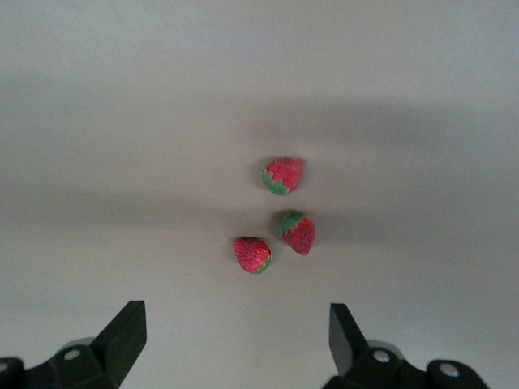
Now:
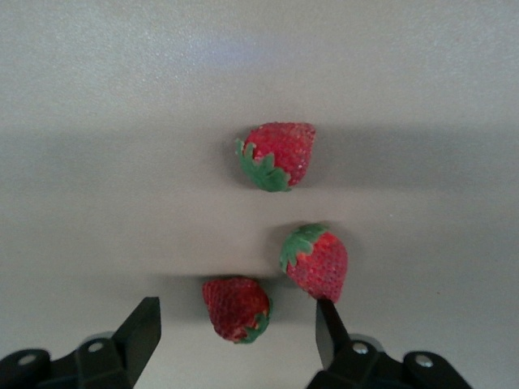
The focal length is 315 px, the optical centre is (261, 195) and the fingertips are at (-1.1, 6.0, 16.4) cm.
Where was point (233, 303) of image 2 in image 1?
[251, 253]
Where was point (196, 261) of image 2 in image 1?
[231, 227]
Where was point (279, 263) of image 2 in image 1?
[278, 232]
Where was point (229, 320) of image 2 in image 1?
[248, 262]
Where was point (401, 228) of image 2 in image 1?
[346, 216]
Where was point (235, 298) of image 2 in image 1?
[252, 250]
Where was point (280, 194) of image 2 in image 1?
[283, 196]
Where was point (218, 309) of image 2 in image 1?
[242, 255]
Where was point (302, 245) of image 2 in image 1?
[292, 223]
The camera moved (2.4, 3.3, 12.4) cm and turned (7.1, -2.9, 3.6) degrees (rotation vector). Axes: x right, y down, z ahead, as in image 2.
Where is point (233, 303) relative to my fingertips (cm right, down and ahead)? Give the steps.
In image 1: (251, 253)
Lens distortion: small
With the camera's turn undone = (251, 253) rotated by (-7.1, 2.9, -3.6) degrees = (272, 295)
Disparity in x = 272 - 233 = 39 px
Pixels from centre = 272 - 261 = 11 px
Depth = (focal length · move right - pixels from centre · move ahead) / disparity = (315 · 2.4 - 11 · 12.4) / 39 = (756 - 136.4) / 39 = 619.6 / 39 = 15.9 cm
Right of the camera = (x - centre x) · depth / focal length = (233 - 261) · 15.9 / 315 = -1.4 cm
Down from the camera = (y - centre y) · depth / focal length = (303 - 195) · 15.9 / 315 = 5.5 cm
From the fingertips = (right, down, depth) - fingertips = (-1.4, 5.5, 15.9) - (-1.1, 6.0, 16.4) = (-0.3, -0.5, -0.5) cm
Between the fingers? yes
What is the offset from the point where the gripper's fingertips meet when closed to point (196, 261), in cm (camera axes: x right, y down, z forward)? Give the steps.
In image 1: (231, 227)
Lens distortion: small
With the camera's turn undone = (231, 227) rotated by (-7.1, 2.9, -3.6) degrees = (250, 268)
Disparity in x = 250 - 196 = 54 px
Pixels from centre = 250 - 261 = -11 px
Depth = (focal length · move right - pixels from centre · move ahead) / disparity = (315 · 2.4 - (-11) · 12.4) / 54 = (756 - (-136.4)) / 54 = 892.4 / 54 = 16.5 cm
Right of the camera = (x - centre x) · depth / focal length = (196 - 261) · 16.5 / 315 = -3.4 cm
Down from the camera = (y - centre y) · depth / focal length = (261 - 195) · 16.5 / 315 = 3.5 cm
From the fingertips = (right, down, depth) - fingertips = (-3.4, 3.5, 16.5) - (-1.1, 6.0, 16.4) = (-2.3, -2.5, 0.1) cm
Between the fingers? no
